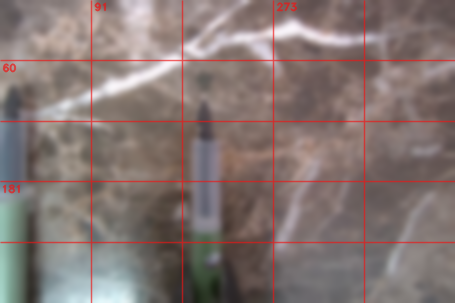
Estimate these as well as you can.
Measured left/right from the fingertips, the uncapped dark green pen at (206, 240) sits 0.4 centimetres to the left.
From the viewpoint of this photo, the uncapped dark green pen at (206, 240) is 8.1 centimetres away.
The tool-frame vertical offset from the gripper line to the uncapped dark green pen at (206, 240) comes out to 1.8 centimetres up.
